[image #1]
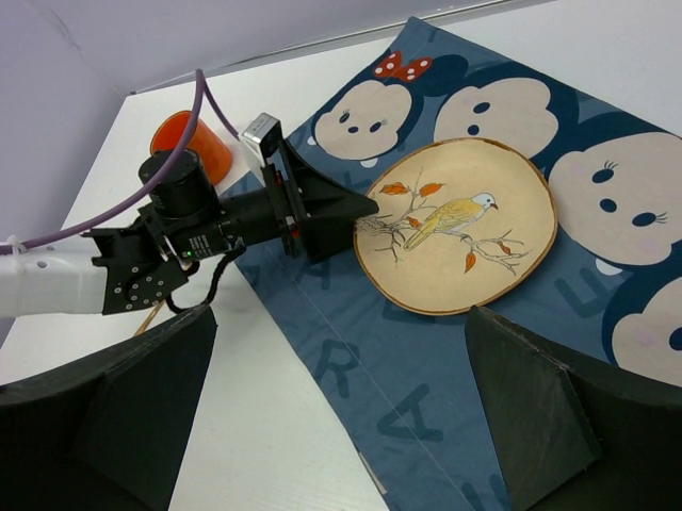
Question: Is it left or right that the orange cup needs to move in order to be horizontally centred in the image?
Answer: right

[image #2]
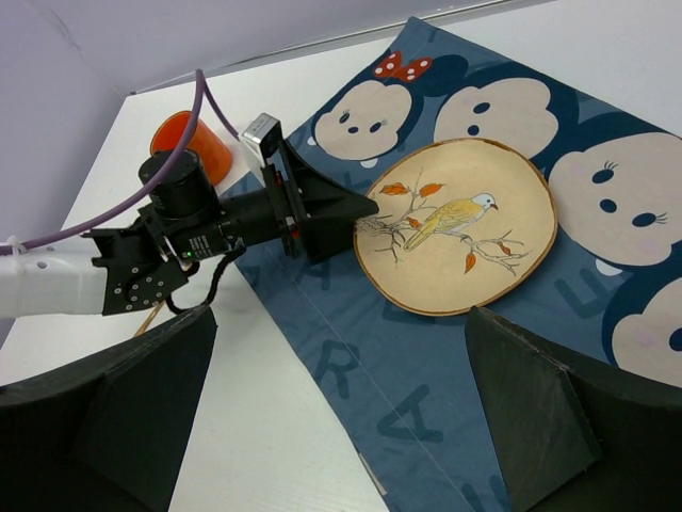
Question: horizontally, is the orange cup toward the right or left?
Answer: left

